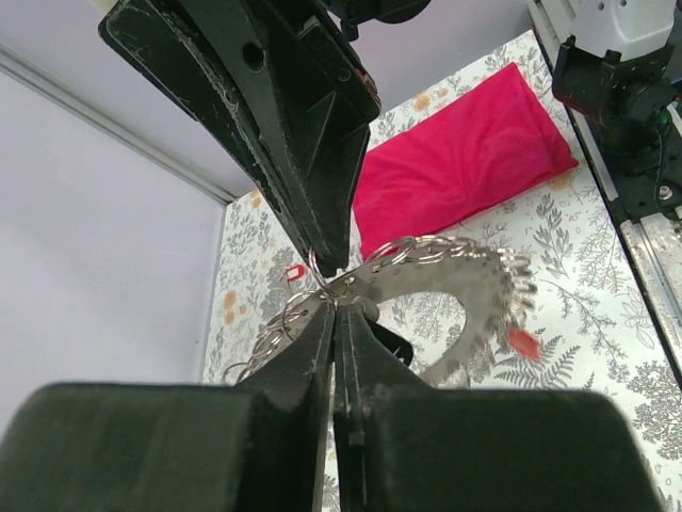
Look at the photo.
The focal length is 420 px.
- Find the depth of the point at column 456, row 63. Measure in mm. Tell me briefly.
- 736 mm.
- how far between the point at column 456, row 63 and the point at column 509, row 96
Measure in mm. Tell me briefly.
- It comes to 202 mm.
- The point at column 662, row 486 and the point at column 286, row 134: which of them is farther from the lens? Tell me briefly.
- The point at column 662, row 486.
- Please report the distance between the lens and the point at column 509, row 96. Measure in mm. Tell me briefly.
- It's about 578 mm away.
- What's the camera's distance to the point at column 532, row 382? Measure in mm. Tell me briefly.
- Somewhere near 432 mm.
- How far does the camera sit from the point at column 167, row 270? Measure in mm. Tell me briefly.
- Depth: 836 mm.
- What distance is the point at column 535, row 484 from the camera at? Measure in mm. Tell me briefly.
- That's 29 mm.
